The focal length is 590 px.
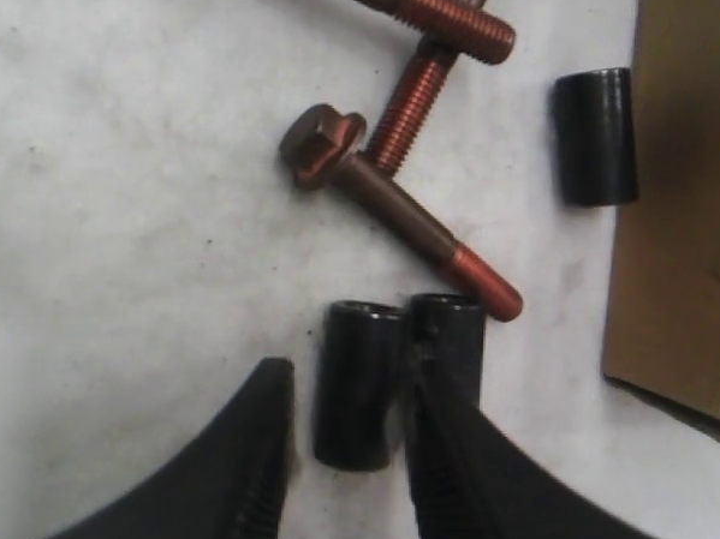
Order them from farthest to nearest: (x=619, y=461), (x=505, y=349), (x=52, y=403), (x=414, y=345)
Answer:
1. (x=619, y=461)
2. (x=505, y=349)
3. (x=414, y=345)
4. (x=52, y=403)

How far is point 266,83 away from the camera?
124mm

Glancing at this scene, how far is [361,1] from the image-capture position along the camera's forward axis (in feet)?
0.391

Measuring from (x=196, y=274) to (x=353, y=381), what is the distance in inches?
1.56

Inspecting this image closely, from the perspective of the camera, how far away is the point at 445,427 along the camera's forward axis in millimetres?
91

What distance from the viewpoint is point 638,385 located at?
0.164m

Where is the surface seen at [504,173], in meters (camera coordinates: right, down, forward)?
(0.037, -0.025, 0.152)

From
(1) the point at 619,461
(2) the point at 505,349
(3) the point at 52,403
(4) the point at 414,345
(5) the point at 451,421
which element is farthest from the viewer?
(1) the point at 619,461

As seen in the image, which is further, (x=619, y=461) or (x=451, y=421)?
(x=619, y=461)

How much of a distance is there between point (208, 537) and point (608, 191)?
0.124 metres

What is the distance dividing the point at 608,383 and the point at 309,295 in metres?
0.097

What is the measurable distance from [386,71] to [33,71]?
7.2 cm

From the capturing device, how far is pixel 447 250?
13.7cm

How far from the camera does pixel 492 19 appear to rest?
12.4 centimetres

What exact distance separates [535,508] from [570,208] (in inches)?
4.22

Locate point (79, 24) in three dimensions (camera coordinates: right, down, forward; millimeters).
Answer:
(-52, -46, 108)

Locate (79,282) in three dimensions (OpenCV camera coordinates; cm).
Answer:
(-5.4, 0.2, 11.3)

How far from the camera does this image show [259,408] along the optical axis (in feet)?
0.311

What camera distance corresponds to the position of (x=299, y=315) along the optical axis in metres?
0.133

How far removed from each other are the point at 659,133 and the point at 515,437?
8.9 centimetres

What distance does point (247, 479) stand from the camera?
3.02 inches

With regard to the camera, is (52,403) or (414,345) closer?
(52,403)

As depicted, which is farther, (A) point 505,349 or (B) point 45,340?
(A) point 505,349
